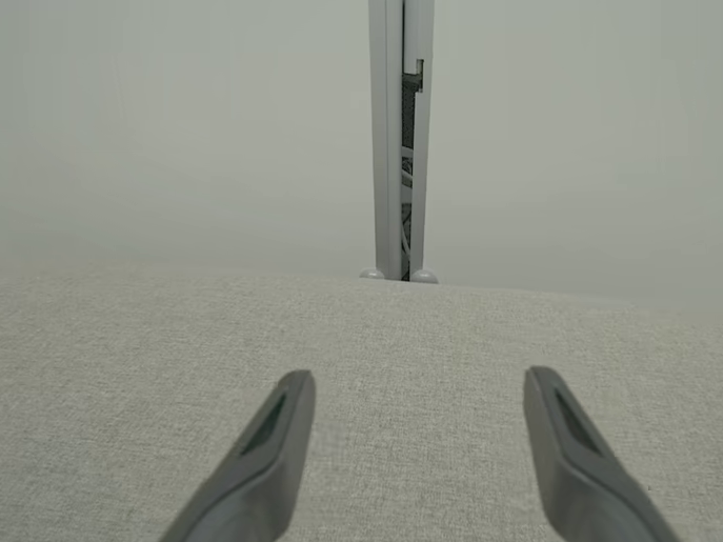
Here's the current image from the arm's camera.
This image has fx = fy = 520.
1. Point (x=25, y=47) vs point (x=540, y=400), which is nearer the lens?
The nearer one is point (x=540, y=400).
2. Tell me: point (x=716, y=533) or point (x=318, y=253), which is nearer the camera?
Point (x=716, y=533), I think.
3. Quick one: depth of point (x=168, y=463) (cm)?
About 23.5 centimetres from the camera.
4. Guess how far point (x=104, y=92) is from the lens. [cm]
Its depth is about 69.3 centimetres.
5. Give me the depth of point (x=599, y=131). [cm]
Maybe 60.7 centimetres.
